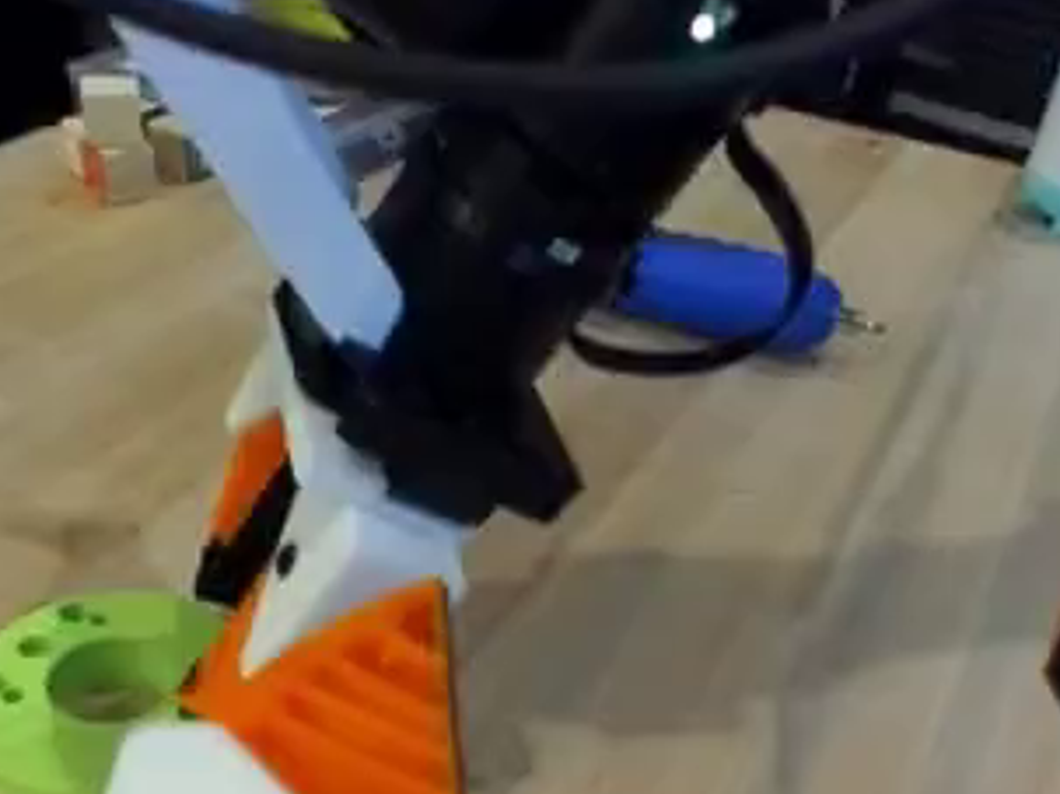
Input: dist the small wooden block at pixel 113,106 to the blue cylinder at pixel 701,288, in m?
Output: Somewhere around 0.325 m.
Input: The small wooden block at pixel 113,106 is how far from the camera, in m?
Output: The small wooden block at pixel 113,106 sits about 0.673 m away.
